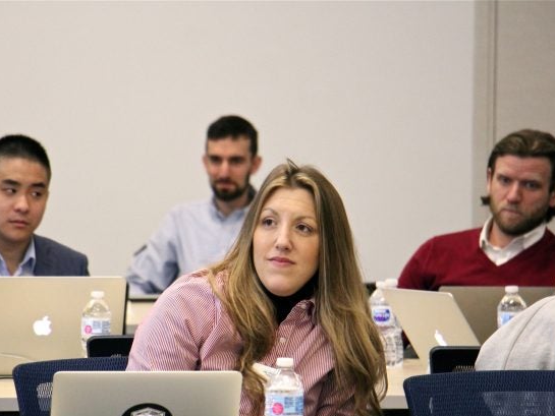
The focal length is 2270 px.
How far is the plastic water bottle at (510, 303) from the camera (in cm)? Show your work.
Opposite edges: (507, 285), (507, 323)
True size ≈ 11.5 cm
Size in pixels = 323 − 285 = 38 px
Depth = focal length × true size ÷ size in pixels = 2270 × 11.5 ÷ 38 = 687.0 cm
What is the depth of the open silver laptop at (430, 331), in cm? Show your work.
Opposite edges: (384, 288), (427, 365)
True size ≈ 26.1 cm
Size in pixels = √((427 − 384)² + (365 − 288)²) = 88 px
Depth = focal length × true size ÷ size in pixels = 2270 × 26.1 ÷ 88 = 673.3 cm
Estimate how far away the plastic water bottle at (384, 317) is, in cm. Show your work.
Opposite edges: (381, 281), (391, 366)
True size ≈ 28.5 cm
Size in pixels = √((391 − 381)² + (366 − 281)²) = 86 px
Depth = focal length × true size ÷ size in pixels = 2270 × 28.5 ÷ 86 = 752.3 cm
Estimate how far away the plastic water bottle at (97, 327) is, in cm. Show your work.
Opposite edges: (100, 290), (85, 356)
True size ≈ 19.5 cm
Size in pixels = √((100 − 85)² + (356 − 290)²) = 68 px
Depth = focal length × true size ÷ size in pixels = 2270 × 19.5 ÷ 68 = 651.0 cm
